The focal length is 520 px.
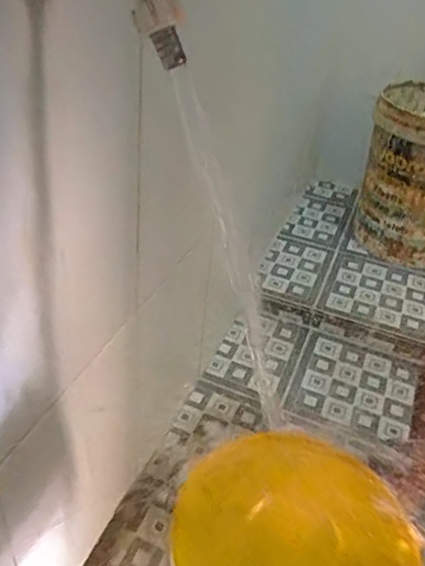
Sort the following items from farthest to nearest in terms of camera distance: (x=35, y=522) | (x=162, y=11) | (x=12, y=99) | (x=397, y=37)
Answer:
1. (x=397, y=37)
2. (x=35, y=522)
3. (x=12, y=99)
4. (x=162, y=11)

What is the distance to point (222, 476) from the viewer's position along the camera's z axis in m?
0.39

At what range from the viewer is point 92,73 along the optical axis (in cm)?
40.4

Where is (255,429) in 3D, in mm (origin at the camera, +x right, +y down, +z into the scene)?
(75, 261, 951)

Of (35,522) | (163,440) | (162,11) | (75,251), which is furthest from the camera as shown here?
(163,440)

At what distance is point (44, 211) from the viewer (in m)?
0.40

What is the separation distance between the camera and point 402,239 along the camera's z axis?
1.22 metres

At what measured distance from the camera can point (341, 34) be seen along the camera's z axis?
134.8 cm

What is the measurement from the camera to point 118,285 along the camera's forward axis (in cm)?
57.6

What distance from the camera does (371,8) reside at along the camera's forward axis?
1372 mm

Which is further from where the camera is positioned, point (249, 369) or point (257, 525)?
point (249, 369)

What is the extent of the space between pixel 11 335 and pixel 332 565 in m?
0.28

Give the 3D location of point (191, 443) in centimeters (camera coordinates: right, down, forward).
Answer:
(-3.8, 27.3, 90.0)

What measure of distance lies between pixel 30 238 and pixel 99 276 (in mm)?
143

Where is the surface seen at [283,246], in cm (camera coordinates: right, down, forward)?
(17.4, -9.1, 129.7)

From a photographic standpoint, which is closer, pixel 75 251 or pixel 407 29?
pixel 75 251

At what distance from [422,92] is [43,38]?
1147mm

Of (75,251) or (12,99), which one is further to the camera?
(75,251)

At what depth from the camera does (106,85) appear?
0.43 metres

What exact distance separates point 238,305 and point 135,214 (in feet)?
2.05

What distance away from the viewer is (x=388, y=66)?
1.48 metres

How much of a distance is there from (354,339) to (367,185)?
362 mm

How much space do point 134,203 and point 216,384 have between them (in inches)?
21.62
